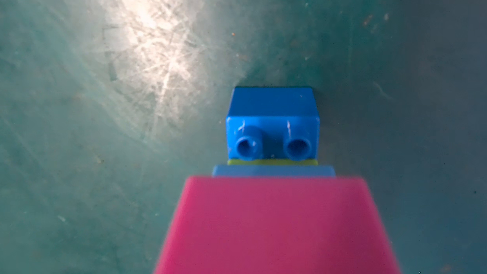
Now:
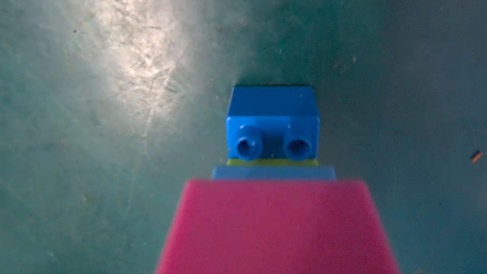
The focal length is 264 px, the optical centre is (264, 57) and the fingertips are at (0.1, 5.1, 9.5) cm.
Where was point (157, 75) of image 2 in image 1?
[177, 27]
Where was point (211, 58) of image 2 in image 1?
[233, 10]
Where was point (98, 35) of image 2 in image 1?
out of view
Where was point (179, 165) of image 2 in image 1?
[195, 128]
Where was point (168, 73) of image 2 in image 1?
[188, 25]
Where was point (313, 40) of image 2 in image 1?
out of view
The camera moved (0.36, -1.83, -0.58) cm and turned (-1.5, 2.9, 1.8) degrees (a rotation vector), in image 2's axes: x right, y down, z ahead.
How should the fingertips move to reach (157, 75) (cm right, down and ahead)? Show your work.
In image 1: (177, 27)
Lens distortion: small
Without the rotation = (177, 27) rotated by (1.5, -2.9, -1.8) degrees = (161, 22)
Disparity in y = 22 - 75 = -53 px
Pixels from centre = 22 - 57 = -35 px
Depth = (focal length * move down - pixels from centre * move ahead) / disparity = (264 * (-1.83) - (-35) * (-0.58)) / (-53) = (-483.12 - 20.3) / (-53) = -503.42 / (-53) = 9.5 cm
Right of the camera = (x - centre x) * depth / focal length = (157 - 264) * 9.5 / 264 = -3.9 cm
Down from the camera = (y - centre y) * depth / focal length = (75 - 57) * 9.5 / 264 = 0.6 cm
Offset = (right, down, depth) - fingertips = (-3.9, 0.6, 9.5) - (0.1, 5.1, 9.5) = (-4.0, -4.5, 0.0) cm
Between the fingers? no
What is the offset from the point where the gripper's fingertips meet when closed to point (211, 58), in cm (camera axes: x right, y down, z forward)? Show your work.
In image 1: (233, 10)
Lens distortion: small
Without the rotation = (233, 10) rotated by (1.5, -2.9, -1.8) degrees = (218, 4)
Disparity in y = 4 - 58 = -54 px
Pixels from centre = 4 - 57 = -53 px
Depth = (focal length * move down - pixels from centre * move ahead) / disparity = (264 * (-1.83) - (-53) * (-0.58)) / (-54) = (-483.12 - 30.74) / (-54) = -513.86 / (-54) = 9.5 cm
Right of the camera = (x - centre x) * depth / focal length = (211 - 264) * 9.5 / 264 = -1.9 cm
Down from the camera = (y - centre y) * depth / focal length = (58 - 57) * 9.5 / 264 = 0.0 cm
Offset = (right, down, depth) - fingertips = (-1.9, 0.0, 9.5) - (0.1, 5.1, 9.5) = (-2.0, -5.1, 0.0) cm
Between the fingers? no
